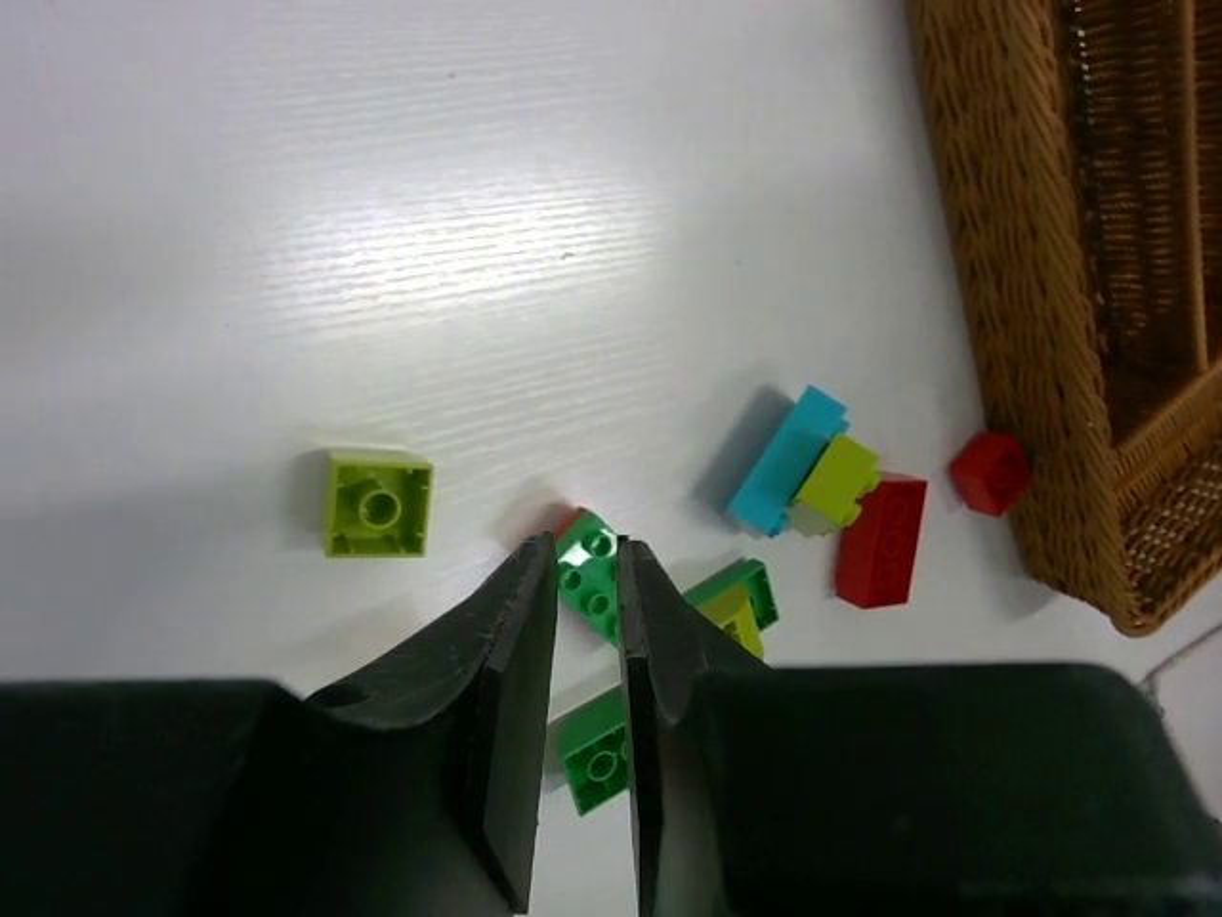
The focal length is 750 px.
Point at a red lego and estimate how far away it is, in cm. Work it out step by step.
Position in the image: (875, 562)
Opposite edges: (867, 609), (892, 473)
Size in pixels = sqrt((892 - 867)^2 + (609 - 473)^2) = 138 px
Actual size ≈ 6.6 cm
Depth = focal length * actual size / size in pixels = 750 * 6.6 / 138 = 35.9 cm
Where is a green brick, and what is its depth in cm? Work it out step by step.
Position in the image: (379, 491)
Opposite edges: (327, 501), (428, 509)
Size in pixels = sqrt((428 - 327)^2 + (509 - 501)^2) = 101 px
Actual size ≈ 3.2 cm
Depth = focal length * actual size / size in pixels = 750 * 3.2 / 101 = 23.8 cm
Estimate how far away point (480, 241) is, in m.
0.26
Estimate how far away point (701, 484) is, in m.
0.33
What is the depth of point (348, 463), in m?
0.23
